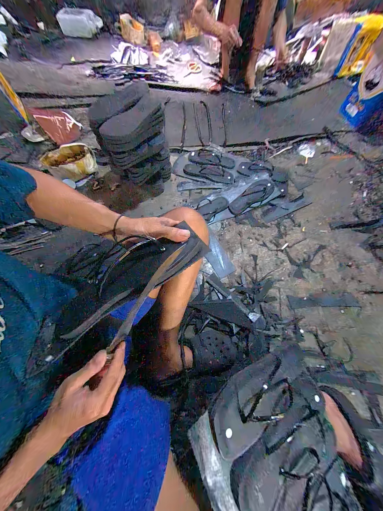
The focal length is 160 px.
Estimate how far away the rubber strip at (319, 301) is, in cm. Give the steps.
Edge pixels: (288, 301), (358, 300)
Actual size ≈ 26.2 cm
Apparent size = √((358 − 288)² + (301 − 300)²) = 70 px
Distance = focal length × actual size / apparent size = 160 × 26.2 / 70 = 59.9 cm
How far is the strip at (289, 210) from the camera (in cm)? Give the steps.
Edge pixels: (262, 220), (310, 201)
Actual size ≈ 25.8 cm
Apparent size = √((310 − 262)² + (220 − 201)²) = 52 px
Distance = focal length × actual size / apparent size = 160 × 25.8 / 52 = 79.4 cm
